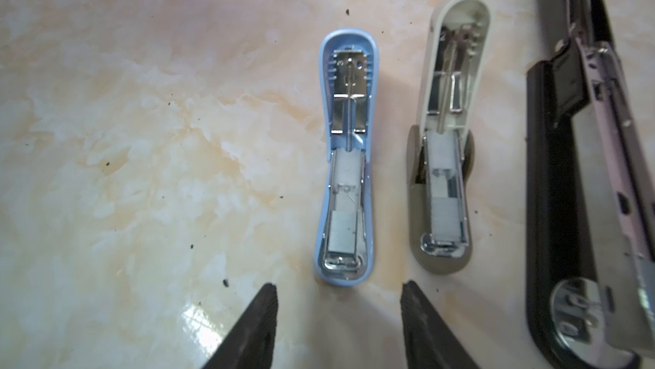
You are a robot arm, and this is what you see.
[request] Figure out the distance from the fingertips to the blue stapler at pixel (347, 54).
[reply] I'd put it at 3.7 in.
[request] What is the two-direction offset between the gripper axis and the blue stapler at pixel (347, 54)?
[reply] It's 0.3 in right and 2.8 in up in the gripper's frame.
